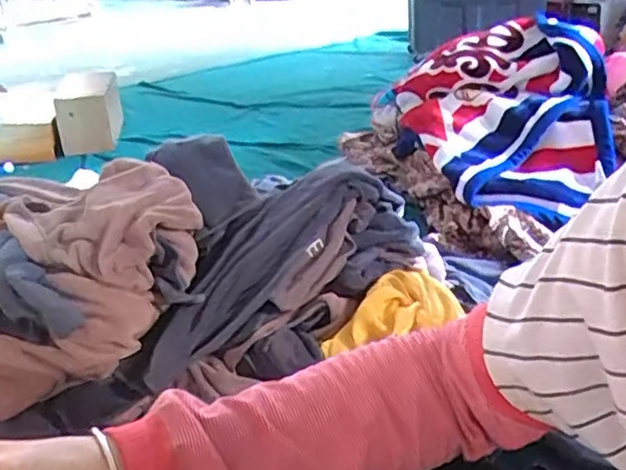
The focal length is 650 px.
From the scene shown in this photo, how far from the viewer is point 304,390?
37.3 centimetres

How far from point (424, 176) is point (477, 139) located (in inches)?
6.66

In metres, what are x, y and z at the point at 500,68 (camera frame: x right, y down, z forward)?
(0.475, -0.421, 1.647)

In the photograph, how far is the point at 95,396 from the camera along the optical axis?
65.7 centimetres

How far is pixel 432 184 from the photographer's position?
1.609m

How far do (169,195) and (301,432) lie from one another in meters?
0.376

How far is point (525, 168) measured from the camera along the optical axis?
4.885ft

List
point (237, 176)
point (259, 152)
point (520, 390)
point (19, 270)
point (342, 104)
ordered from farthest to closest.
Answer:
point (342, 104) → point (259, 152) → point (237, 176) → point (19, 270) → point (520, 390)

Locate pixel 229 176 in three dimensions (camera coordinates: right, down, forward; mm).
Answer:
(-100, -69, 781)

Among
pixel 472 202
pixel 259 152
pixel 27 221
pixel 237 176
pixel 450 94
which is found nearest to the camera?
pixel 27 221

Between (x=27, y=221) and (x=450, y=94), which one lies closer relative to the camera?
(x=27, y=221)

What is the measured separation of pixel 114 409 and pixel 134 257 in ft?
0.526

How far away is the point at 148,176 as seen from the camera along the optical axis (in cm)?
68.4

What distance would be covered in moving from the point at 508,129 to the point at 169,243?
3.591ft

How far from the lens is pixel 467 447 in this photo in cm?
39.3

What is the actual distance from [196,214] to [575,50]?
123.9cm

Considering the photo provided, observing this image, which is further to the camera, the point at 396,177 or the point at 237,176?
the point at 396,177

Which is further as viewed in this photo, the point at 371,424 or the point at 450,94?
the point at 450,94

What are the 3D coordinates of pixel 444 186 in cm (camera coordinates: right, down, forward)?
(32.1, -12.0, 159.6)

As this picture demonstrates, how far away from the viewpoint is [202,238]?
0.744 m

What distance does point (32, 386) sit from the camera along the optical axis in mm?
607

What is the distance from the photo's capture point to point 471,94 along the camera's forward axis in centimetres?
163.4

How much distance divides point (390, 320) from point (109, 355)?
28.9cm
